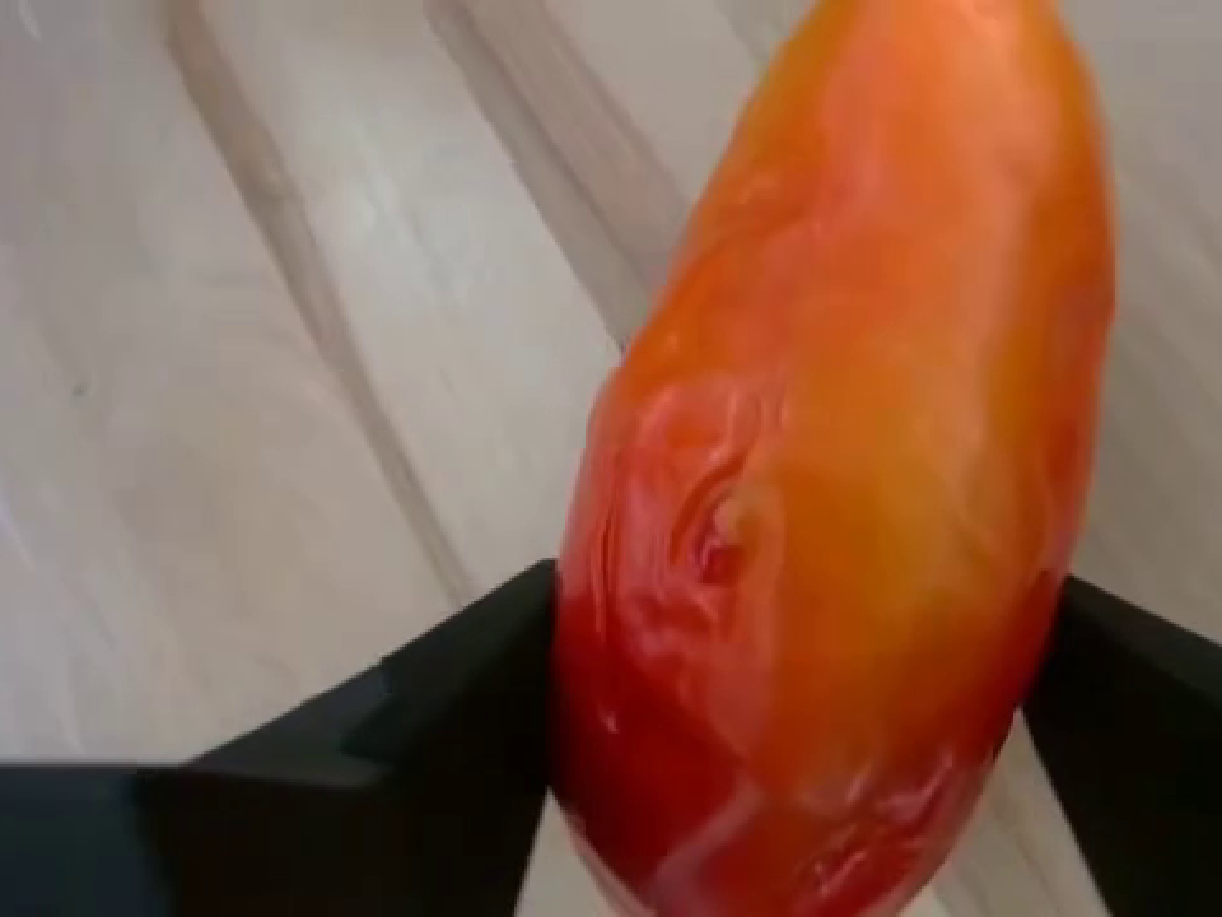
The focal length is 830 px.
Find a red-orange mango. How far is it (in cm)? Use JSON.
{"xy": [836, 436], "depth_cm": 7.8}
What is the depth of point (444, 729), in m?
0.067
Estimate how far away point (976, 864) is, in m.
0.130
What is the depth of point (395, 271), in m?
0.153
